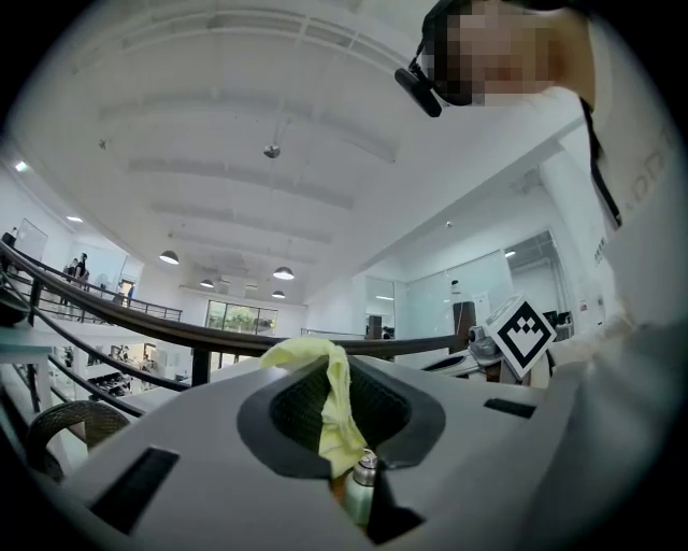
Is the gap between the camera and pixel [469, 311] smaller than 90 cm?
No
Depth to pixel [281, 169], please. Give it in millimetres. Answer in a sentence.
Pixel [281, 169] appears at a camera distance of 2595 mm.
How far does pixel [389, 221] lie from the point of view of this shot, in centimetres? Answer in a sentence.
Pixel [389, 221] appears at a camera distance of 228.4 cm.
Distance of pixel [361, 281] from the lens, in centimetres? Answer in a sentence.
Pixel [361, 281] appears at a camera distance of 371.1 cm.
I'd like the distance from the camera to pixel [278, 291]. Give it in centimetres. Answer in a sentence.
The distance between the lens and pixel [278, 291] is 625.5 cm.
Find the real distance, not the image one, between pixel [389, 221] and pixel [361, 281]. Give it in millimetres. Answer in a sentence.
Pixel [361, 281] lies at a distance from pixel [389, 221] of about 1732 mm.
